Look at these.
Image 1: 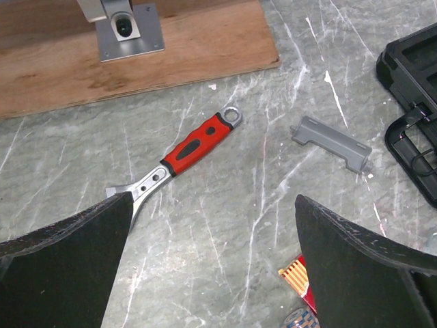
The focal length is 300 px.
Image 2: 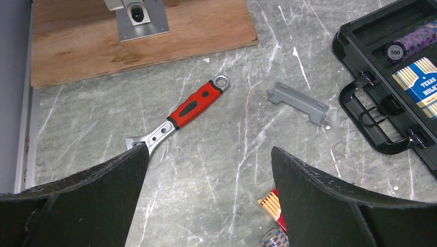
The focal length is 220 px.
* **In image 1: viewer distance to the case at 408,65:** 399 mm.
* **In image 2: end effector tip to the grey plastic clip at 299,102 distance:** 301 mm.
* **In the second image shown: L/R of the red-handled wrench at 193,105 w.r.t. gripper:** Left.
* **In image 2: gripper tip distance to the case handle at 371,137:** 349 mm.
